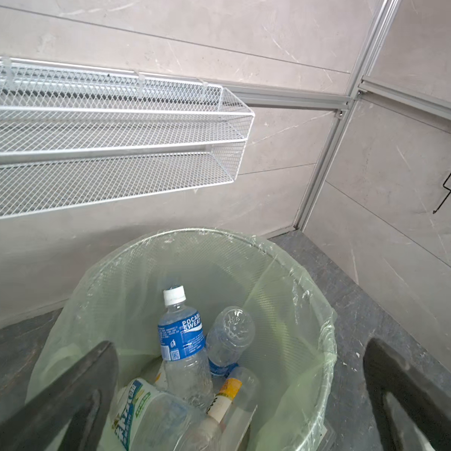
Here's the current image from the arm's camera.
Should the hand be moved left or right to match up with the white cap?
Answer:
left
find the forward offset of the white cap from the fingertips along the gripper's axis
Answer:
~22.2 cm
